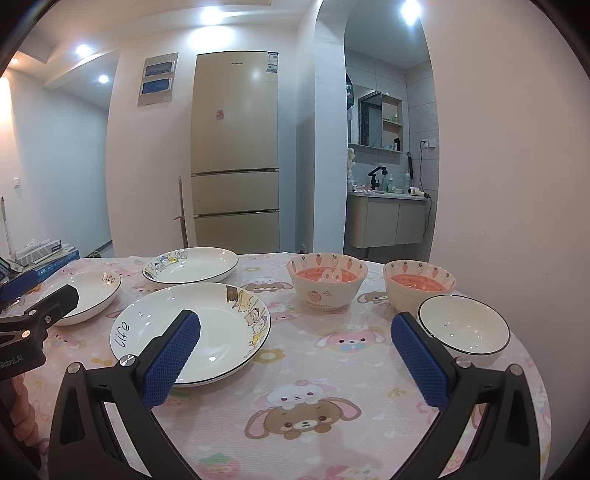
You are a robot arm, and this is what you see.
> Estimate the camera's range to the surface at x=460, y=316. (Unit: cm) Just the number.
21.2
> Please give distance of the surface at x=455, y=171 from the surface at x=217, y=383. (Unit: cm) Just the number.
64.2
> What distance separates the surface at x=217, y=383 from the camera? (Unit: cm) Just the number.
18.6
